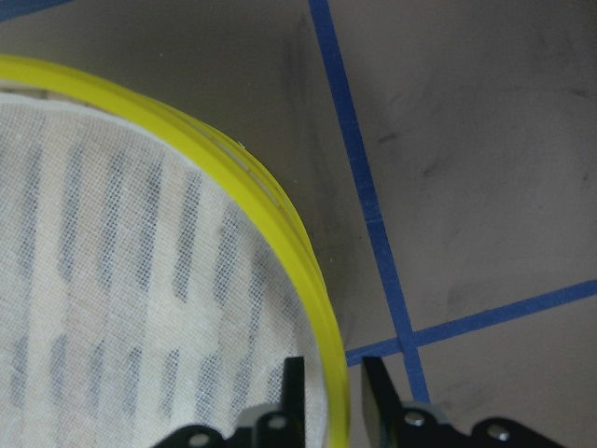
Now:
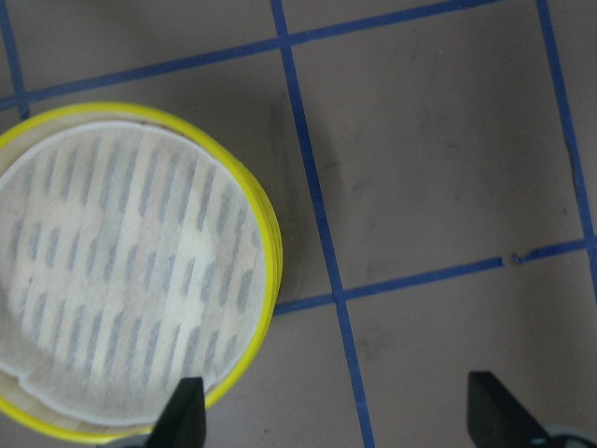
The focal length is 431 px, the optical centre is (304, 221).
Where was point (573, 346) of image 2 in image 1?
out of view
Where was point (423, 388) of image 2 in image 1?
out of view
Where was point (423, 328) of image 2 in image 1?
[533, 375]
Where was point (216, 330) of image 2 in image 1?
out of view
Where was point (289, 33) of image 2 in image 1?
out of view
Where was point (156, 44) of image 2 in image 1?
out of view
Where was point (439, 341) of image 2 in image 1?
[556, 390]
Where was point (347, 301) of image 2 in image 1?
[420, 349]
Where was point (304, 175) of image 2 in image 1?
[345, 159]
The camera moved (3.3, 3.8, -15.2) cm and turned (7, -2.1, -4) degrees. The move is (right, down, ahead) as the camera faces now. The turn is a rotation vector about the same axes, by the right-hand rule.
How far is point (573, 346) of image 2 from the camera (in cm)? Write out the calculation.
Same point in image 1: out of view, so can't triangulate
Depth by eye ≈ 40.1 cm
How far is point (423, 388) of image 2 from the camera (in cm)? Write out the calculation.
Same point in image 1: out of view, so can't triangulate
Depth by eye ≈ 40.0 cm
